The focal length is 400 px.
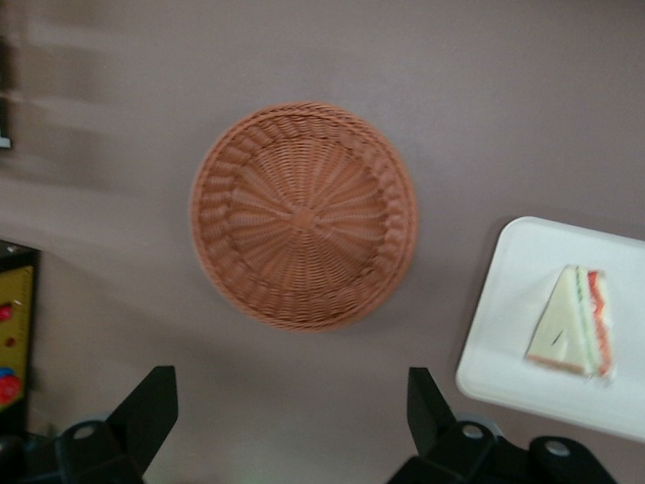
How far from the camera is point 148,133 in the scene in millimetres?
564

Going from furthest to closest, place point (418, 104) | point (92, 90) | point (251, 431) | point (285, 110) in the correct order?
point (251, 431) → point (92, 90) → point (418, 104) → point (285, 110)

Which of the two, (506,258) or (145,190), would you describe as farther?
(145,190)

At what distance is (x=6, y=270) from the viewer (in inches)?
22.08

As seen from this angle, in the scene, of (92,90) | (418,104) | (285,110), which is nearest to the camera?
(285,110)

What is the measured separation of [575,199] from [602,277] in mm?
113

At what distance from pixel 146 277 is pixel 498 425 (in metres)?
0.570

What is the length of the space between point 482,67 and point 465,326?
343 millimetres

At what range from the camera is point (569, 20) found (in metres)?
0.476

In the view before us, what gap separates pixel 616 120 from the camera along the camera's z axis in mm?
487

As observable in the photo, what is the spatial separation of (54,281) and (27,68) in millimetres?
316

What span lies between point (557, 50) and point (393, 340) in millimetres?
430

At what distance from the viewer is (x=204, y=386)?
622mm

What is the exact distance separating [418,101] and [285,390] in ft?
1.505

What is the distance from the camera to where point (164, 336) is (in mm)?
616

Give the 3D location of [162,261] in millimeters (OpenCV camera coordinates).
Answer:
(-241, 29, 594)

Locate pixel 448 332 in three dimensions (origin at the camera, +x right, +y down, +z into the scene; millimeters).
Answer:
(179, 129, 558)

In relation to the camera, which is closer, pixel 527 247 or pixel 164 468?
pixel 527 247

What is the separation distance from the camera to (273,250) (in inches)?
21.90

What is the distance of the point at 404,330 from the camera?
56.6 cm

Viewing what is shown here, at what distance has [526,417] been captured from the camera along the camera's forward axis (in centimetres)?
56.4

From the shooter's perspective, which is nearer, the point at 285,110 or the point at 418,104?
the point at 285,110

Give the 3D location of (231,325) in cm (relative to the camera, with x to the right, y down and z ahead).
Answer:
(-13.7, 12.7, 59.8)
